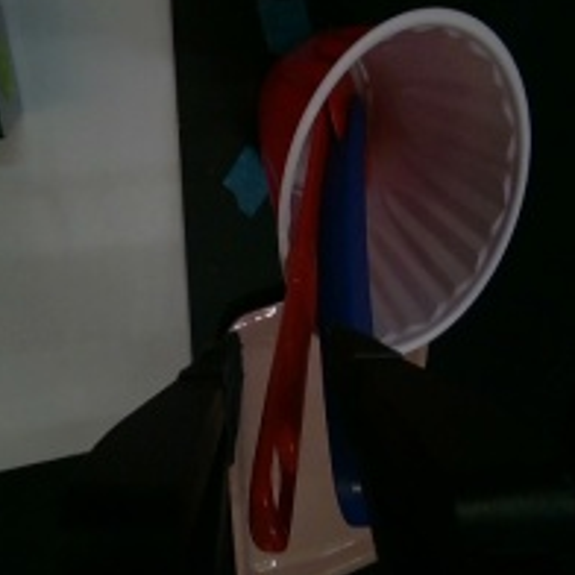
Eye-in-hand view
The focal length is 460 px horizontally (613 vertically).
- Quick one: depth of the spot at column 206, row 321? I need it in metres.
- 0.294 metres
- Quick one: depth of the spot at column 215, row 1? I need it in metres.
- 0.228 metres
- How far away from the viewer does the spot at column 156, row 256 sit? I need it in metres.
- 0.267 metres
